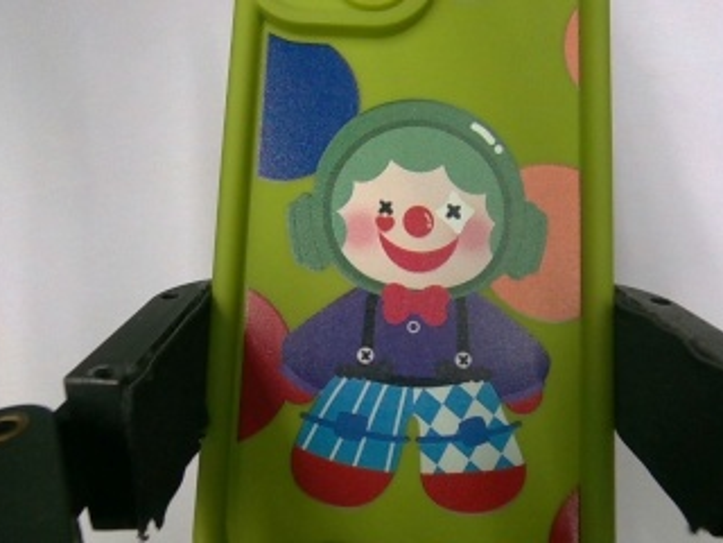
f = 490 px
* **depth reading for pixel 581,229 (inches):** 3.2
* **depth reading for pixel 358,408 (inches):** 3.1
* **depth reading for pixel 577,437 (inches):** 3.1
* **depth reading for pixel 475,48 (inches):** 3.4
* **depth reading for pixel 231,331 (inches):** 3.1
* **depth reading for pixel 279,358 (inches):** 3.1
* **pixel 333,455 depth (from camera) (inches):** 3.1
